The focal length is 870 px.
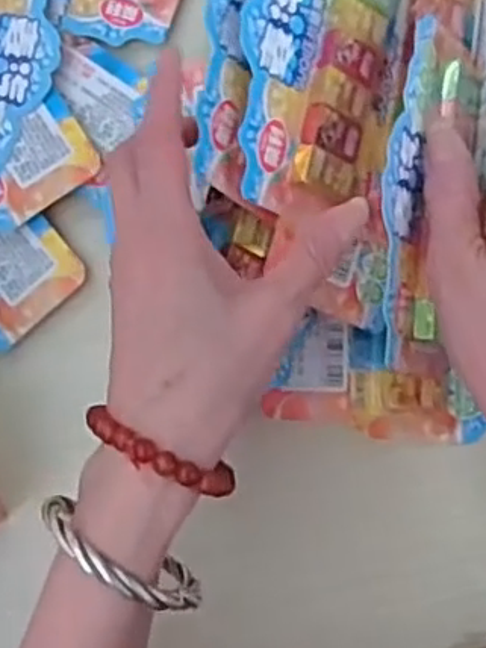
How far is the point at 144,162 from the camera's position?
30.8cm

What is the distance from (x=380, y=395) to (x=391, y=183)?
0.10 metres

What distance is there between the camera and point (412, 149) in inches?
13.73

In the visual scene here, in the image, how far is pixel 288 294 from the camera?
0.31 metres

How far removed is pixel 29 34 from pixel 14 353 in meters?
0.15

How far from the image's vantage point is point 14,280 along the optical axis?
40.4 centimetres

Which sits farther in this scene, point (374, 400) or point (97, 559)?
point (374, 400)

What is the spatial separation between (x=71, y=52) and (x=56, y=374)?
155 mm

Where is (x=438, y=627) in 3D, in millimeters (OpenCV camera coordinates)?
(83, 129, 403)

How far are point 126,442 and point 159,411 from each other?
0.01 meters

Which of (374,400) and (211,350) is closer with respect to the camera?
(211,350)

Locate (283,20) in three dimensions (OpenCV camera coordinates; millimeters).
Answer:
(17, -122, 339)

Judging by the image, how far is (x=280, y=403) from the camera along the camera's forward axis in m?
0.39

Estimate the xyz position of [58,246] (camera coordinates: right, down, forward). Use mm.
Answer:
(-87, -37, 402)

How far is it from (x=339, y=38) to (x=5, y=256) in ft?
0.60

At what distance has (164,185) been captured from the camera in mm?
307

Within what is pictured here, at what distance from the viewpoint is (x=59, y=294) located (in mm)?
404

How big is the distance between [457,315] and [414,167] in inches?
2.49

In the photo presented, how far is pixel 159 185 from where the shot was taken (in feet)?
1.01

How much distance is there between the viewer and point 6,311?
1.326ft
